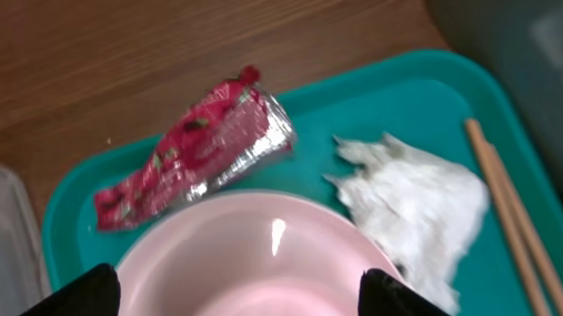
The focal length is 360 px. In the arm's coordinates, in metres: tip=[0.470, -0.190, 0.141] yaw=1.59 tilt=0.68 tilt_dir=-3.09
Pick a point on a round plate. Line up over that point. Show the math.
Round plate: pixel (241, 275)
Spot straight below the gripper: (243, 258)
Error right in the picture ≈ -0.001 m
Error up in the picture ≈ -0.011 m
Picture right, in the arm's axes = (cos(yaw), sin(yaw)) = (cos(1.59), sin(1.59)) = (-0.019, 1.000)
Picture up, in the arm's axes = (-sin(yaw), cos(yaw)) = (-1.000, -0.019)
Move = error right × picture right + error up × picture up = -0.001 × (-0.019, 1.000) + (-0.011) × (-1.000, -0.019) = (0.011, -0.001) m
Target = tip + move = (0.470, -0.190) + (0.011, -0.001) = (0.481, -0.191) m
Distance to move = √(0.011² + (-0.001)²) = 0.011 m
Lined up already (within 0.02 m)? 0.011 < 0.02, so yes
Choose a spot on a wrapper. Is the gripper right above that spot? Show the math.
Wrapper: pixel (233, 132)
Spot straight below the gripper: (243, 258)
Error right in the picture ≈ -0.007 m
Error up in the picture ≈ 0.074 m
Picture right, in the arm's axes = (cos(yaw), sin(yaw)) = (cos(1.59), sin(1.59)) = (-0.019, 1.000)
Picture up, in the arm's axes = (-sin(yaw), cos(yaw)) = (-1.000, -0.019)
Move = error right × picture right + error up × picture up = -0.007 × (-0.019, 1.000) + 0.074 × (-1.000, -0.019) = (-0.074, -0.008) m
Target = tip + move = (0.470, -0.190) + (-0.074, -0.008) = (0.396, -0.198) m
Distance to move = √((-0.074)² + (-0.008)²) = 0.074 m
Lined up (within 0.02 m)? 0.074 ≥ 0.02, so no
